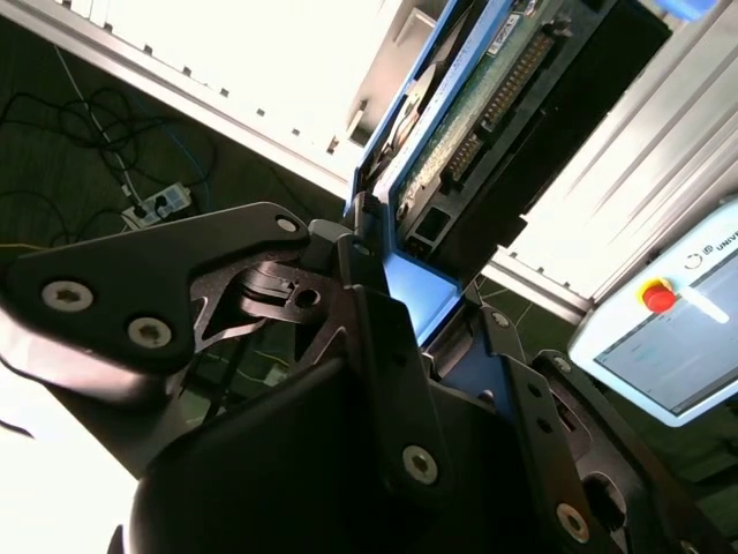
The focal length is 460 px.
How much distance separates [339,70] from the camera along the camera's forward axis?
439mm

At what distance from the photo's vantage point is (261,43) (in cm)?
43.0

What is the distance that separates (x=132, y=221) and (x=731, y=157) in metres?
1.498

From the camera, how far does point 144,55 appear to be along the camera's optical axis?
44.0 centimetres

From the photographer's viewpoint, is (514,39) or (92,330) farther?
(514,39)

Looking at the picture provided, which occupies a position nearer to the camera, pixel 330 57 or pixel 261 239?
pixel 261 239

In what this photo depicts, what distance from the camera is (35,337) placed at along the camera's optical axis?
6.1 cm

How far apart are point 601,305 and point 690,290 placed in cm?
9.1

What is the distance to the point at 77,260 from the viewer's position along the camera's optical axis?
73 millimetres

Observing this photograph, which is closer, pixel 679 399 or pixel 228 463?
pixel 228 463

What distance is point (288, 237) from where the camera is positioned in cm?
10.6

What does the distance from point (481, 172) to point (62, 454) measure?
0.110m

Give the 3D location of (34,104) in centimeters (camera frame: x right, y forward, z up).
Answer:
(-95.7, 129.4, 48.9)

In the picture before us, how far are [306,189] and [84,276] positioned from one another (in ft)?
4.428

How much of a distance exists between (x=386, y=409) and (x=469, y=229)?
7.2 cm

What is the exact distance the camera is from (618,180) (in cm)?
47.8

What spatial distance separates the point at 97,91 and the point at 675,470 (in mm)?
2561

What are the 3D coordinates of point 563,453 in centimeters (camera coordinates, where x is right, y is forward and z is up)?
(3.7, 8.6, -3.4)

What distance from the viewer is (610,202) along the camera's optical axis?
1.610ft

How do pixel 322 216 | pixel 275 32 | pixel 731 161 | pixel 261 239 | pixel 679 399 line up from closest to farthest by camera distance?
pixel 261 239
pixel 275 32
pixel 731 161
pixel 679 399
pixel 322 216

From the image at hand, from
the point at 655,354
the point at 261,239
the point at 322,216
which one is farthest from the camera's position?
the point at 322,216

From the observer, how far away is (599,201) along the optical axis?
1.610 feet

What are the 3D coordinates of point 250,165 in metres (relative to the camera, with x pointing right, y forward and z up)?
(-0.348, 1.358, 0.325)
